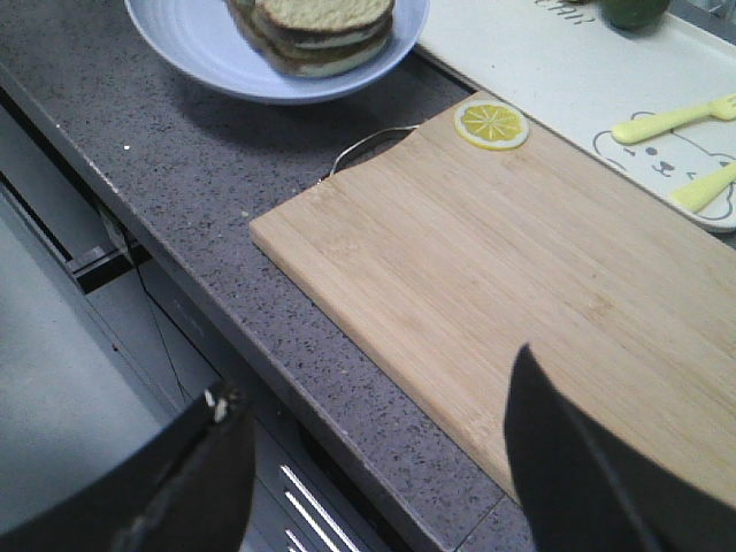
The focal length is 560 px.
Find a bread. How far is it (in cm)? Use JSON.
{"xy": [305, 37], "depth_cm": 41.6}
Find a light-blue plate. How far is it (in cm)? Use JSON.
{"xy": [196, 35], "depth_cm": 47.4}
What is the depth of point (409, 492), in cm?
28.1
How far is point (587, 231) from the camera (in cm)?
38.1
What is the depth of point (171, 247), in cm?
36.3
